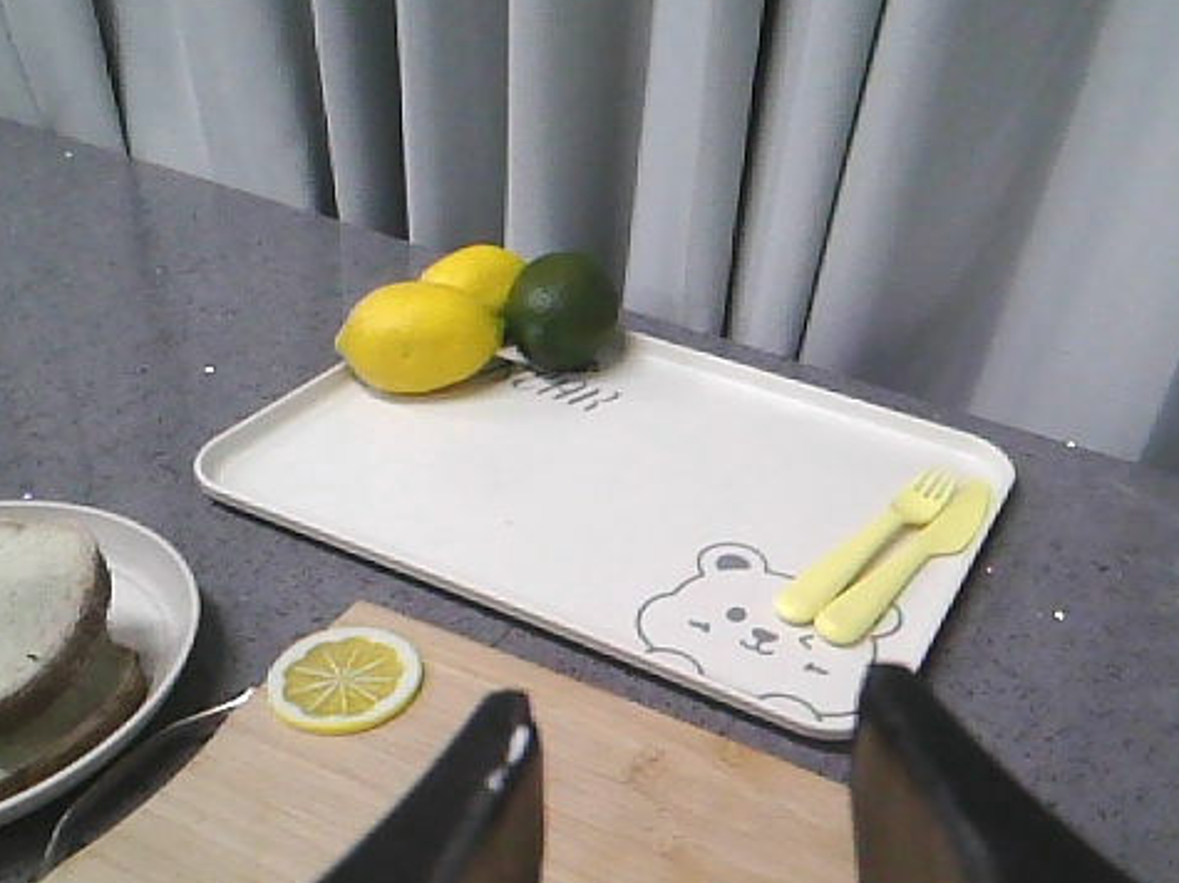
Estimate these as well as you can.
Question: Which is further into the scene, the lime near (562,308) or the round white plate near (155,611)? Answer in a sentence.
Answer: Comparing the lime near (562,308) with the round white plate near (155,611), the object at greater depth is the lime.

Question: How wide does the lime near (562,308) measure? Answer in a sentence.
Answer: To grasp the lime near (562,308), the gripper must open about 7 cm.

